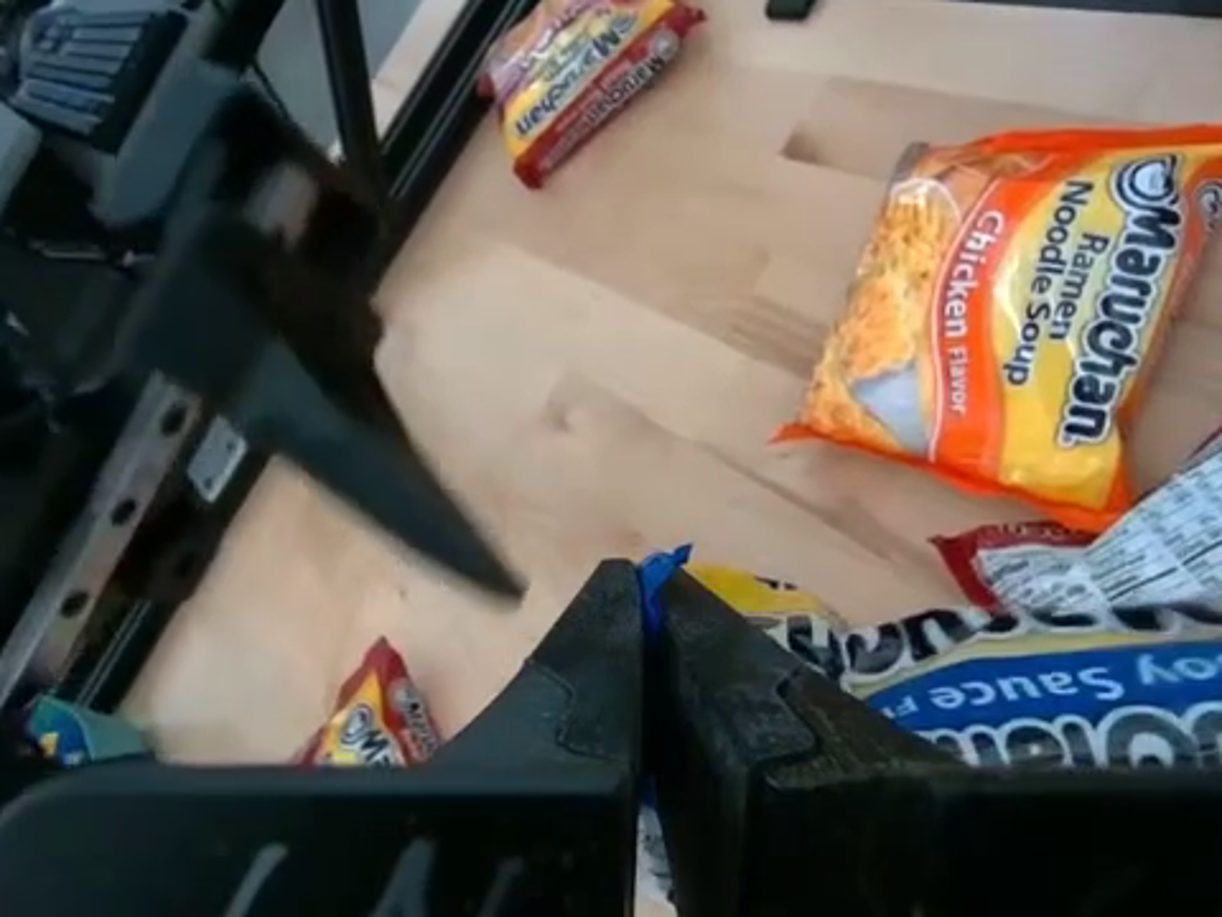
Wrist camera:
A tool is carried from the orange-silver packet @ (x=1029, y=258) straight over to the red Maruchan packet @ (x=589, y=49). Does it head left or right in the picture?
left

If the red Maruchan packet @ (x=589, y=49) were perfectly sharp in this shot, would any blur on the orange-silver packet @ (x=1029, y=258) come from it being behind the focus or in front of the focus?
in front of the focus

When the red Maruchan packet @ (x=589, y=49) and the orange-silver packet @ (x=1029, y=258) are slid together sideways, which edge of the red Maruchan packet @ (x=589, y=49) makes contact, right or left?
right

